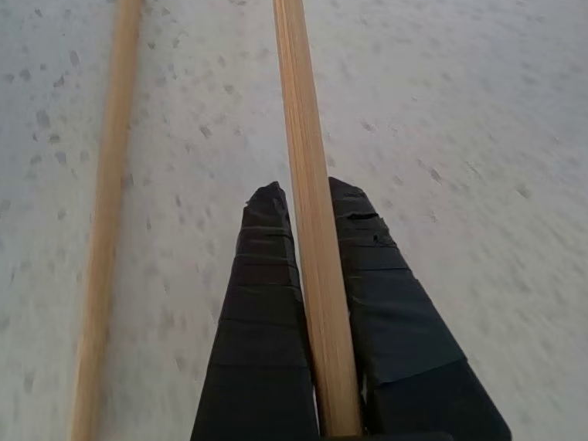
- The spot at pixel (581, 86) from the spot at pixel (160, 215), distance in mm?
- 157 millimeters
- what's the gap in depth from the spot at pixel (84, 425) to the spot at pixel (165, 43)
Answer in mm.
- 24 millimeters
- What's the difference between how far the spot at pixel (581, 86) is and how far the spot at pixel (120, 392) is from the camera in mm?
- 51 millimeters
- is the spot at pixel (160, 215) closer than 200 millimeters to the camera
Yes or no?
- yes
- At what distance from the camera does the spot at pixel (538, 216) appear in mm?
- 173 millimeters
